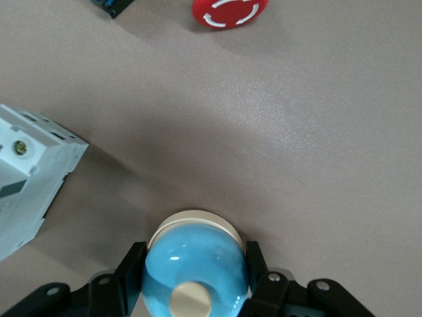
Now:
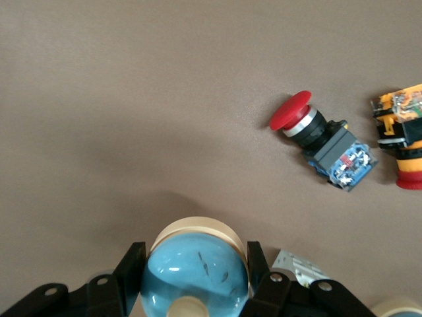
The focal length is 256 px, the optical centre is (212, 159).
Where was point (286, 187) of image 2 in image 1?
[45, 11]
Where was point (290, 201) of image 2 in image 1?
[51, 34]
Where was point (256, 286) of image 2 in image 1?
on the gripper
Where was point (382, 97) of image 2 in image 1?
out of view
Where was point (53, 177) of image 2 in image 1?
out of view
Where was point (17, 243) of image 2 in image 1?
out of view
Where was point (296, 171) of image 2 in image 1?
out of view
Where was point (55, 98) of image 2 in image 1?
out of view
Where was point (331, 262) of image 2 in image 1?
[110, 140]
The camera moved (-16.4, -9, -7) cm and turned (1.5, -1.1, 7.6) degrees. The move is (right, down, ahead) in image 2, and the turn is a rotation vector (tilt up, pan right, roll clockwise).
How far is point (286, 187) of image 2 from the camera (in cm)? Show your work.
Match in image 1: (45, 11)
Lens distortion: small
Without the rotation = (45, 11) rotated by (-1.5, 1.1, -7.6) degrees = (37, 44)
Disparity in x = 37 - 286 = -249 px
Pixels from centre = 37 - 212 = -175 px
Depth = (focal length * move right - pixels from centre * move ahead) / disparity = (256 * (-16.4) - (-175) * (-7)) / (-249) = (-4198.4 - 1225) / (-249) = -5423.4 / (-249) = 21.8 cm
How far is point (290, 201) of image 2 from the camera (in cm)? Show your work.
Match in image 1: (51, 34)
Lens distortion: small
Without the rotation = (51, 34) rotated by (-1.5, 1.1, -7.6) degrees = (45, 65)
Disparity in x = 45 - 290 = -245 px
Pixels from centre = 45 - 212 = -167 px
Depth = (focal length * move right - pixels from centre * move ahead) / disparity = (256 * (-16.4) - (-167) * (-7)) / (-245) = (-4198.4 - 1169) / (-245) = -5367.4 / (-245) = 21.9 cm
